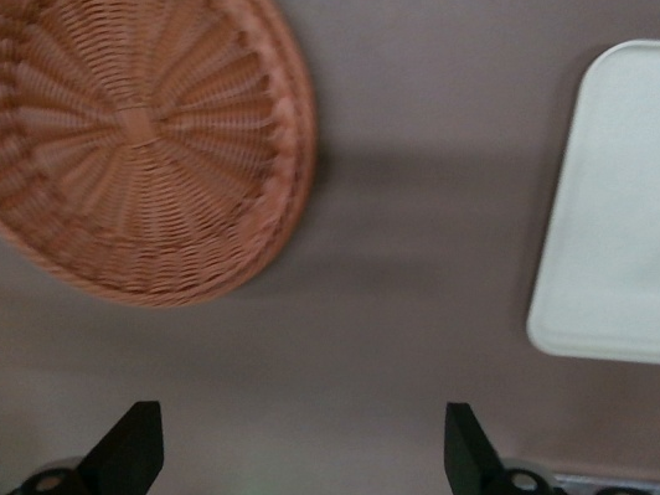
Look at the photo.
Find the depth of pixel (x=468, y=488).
About 11.7 cm
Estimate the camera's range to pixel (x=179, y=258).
About 42.5 cm
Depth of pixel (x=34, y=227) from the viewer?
About 41.3 cm
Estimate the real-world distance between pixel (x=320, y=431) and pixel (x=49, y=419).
About 30.9 cm
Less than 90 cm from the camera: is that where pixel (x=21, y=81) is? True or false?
True
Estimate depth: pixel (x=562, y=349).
About 44.2 cm
